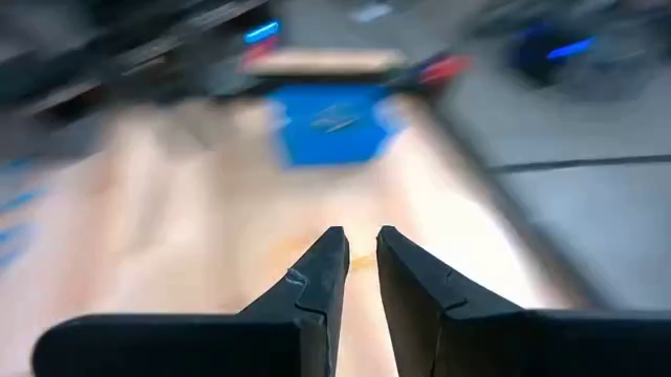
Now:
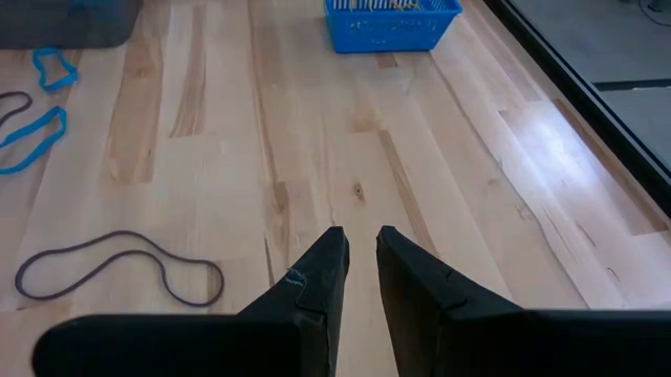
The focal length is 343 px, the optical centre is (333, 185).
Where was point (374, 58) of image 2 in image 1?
[322, 168]
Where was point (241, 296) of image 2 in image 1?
out of view
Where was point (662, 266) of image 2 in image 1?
hidden
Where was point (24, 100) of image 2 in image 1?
out of view
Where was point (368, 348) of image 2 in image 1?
out of view
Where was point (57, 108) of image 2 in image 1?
out of view
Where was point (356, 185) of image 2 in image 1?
hidden
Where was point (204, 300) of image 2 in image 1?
out of view
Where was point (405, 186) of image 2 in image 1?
hidden
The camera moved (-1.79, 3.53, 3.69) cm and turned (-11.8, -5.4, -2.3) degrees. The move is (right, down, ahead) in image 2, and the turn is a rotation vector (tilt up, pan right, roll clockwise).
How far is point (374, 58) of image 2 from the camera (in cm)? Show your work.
Match in image 1: (322, 168)
Lens distortion: small
With the camera's turn undone = (322, 168) rotated by (11.8, 5.4, 2.3) degrees = (357, 96)
Parallax in y = 96 - 58 = 38 px
Pixels from centre = 96 - 185 = -89 px
Depth = (focal length * move down - pixels from centre * move ahead) / parallax = (343 * 3.53 - (-89) * 3.69) / 38 = (1210.79 - (-328.41)) / 38 = 1539.2 / 38 = 40.5 cm
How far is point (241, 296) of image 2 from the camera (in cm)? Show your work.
Match in image 1: out of view, so can't triangulate
Depth by eye: about 23.9 cm
